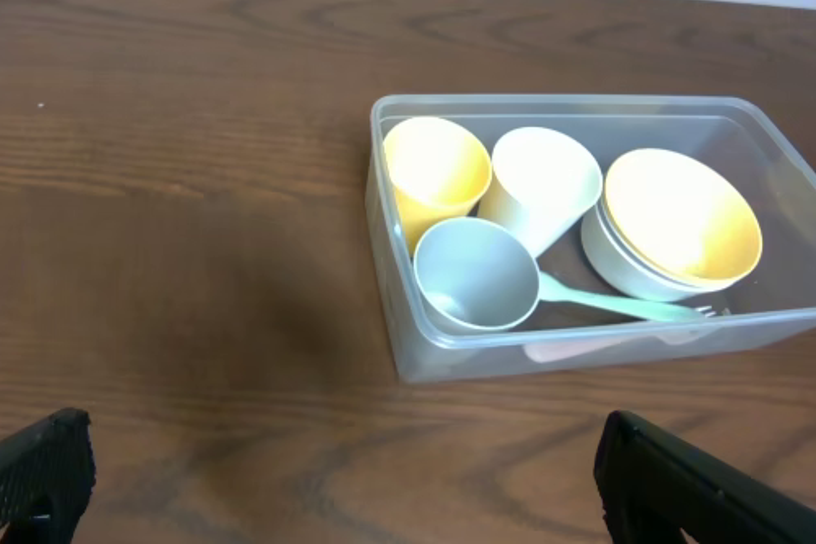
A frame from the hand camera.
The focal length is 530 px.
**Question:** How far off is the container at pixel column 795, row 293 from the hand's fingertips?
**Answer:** 427 mm

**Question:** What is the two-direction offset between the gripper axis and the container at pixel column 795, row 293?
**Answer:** right: 325 mm / down: 118 mm

